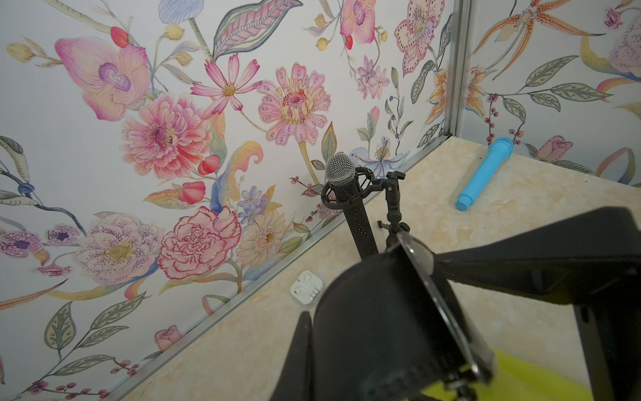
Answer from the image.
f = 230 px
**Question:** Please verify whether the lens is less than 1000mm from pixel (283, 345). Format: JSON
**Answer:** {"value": true}

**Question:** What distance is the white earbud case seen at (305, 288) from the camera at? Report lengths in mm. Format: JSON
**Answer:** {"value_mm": 465}

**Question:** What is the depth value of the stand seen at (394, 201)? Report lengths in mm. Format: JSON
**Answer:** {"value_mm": 347}

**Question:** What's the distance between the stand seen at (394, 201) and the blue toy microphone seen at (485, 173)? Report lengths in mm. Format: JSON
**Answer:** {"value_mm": 329}

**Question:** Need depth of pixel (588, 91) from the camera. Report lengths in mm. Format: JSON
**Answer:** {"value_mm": 470}

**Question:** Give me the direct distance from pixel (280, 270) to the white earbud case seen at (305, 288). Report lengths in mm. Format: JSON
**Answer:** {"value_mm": 92}

